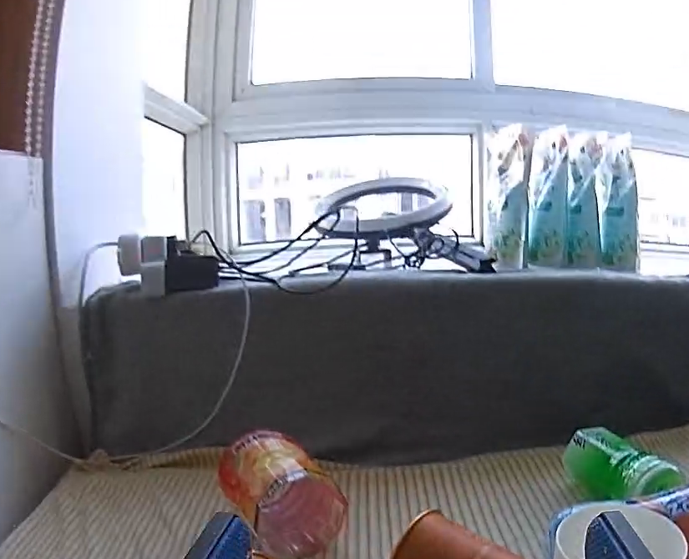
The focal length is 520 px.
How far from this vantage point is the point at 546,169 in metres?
0.73

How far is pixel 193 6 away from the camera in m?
1.23

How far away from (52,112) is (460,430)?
0.66 m

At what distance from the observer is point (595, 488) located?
38.8 cm

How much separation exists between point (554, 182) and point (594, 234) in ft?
0.34

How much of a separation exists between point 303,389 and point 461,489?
207 millimetres

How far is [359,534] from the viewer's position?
0.40m

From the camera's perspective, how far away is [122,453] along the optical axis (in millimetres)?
579

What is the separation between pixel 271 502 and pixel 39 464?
0.36 metres

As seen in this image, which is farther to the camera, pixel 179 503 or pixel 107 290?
pixel 107 290

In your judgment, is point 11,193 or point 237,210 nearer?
point 11,193

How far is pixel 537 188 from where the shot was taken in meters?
0.74

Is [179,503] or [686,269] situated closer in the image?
[179,503]

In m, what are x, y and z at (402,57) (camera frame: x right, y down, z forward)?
(0.137, -0.610, 1.302)

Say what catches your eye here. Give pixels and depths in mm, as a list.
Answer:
- orange label (285, 499): 356 mm
- green bottle (621, 465): 365 mm
- grey cushion (404, 361): 562 mm

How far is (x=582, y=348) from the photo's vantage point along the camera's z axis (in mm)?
558

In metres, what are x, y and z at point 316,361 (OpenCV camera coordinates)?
(-0.031, 0.090, 0.563)

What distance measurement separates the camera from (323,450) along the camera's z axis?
56.2 cm
